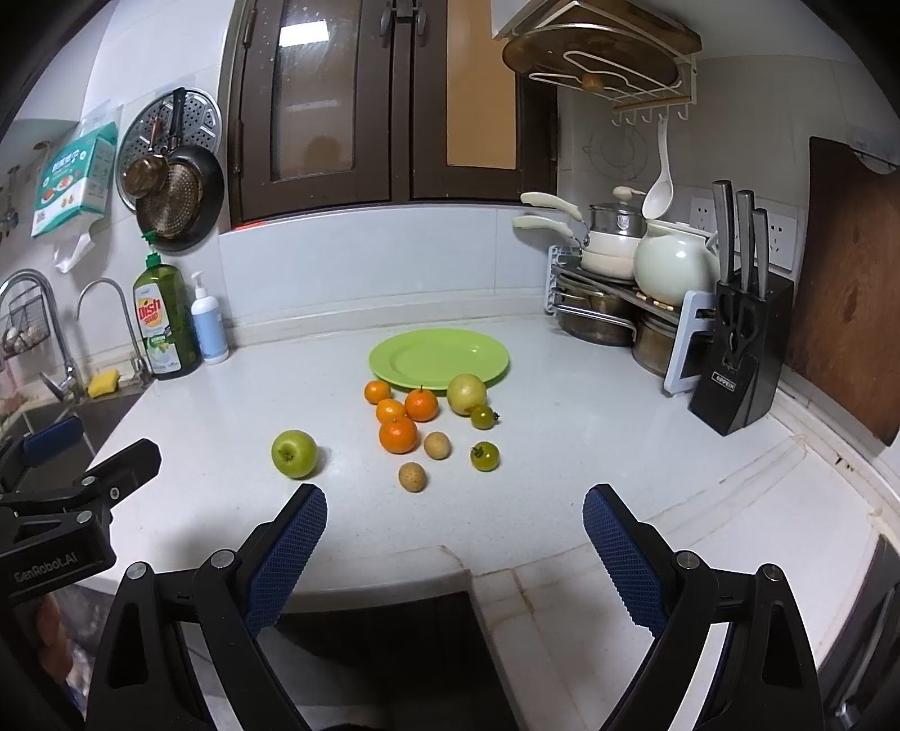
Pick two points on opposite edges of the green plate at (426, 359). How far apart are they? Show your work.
Actual size: about 21.9 cm
Edges: (369, 359), (508, 359)
Apparent size = 508 - 369 = 139 px
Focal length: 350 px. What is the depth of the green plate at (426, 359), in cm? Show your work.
Distance from the camera = focal length * actual size / apparent size = 350 * 21.9 / 139 = 55.1 cm
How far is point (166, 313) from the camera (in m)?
0.464
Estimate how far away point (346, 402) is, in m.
0.457
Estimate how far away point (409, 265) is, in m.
0.683
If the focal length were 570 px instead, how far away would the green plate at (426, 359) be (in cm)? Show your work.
Distance from the camera = focal length * actual size / apparent size = 570 * 21.9 / 139 = 89.8 cm
